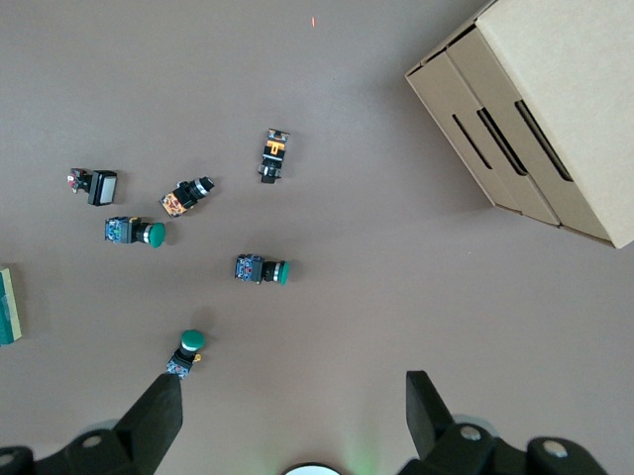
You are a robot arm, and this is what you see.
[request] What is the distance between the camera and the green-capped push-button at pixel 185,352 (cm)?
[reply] 61.3cm
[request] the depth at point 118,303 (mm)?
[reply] 618mm
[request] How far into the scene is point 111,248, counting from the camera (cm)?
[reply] 59.5cm
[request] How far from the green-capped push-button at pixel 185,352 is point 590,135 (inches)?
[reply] 23.5in
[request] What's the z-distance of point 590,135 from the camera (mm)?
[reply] 318mm
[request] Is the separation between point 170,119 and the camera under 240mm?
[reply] no
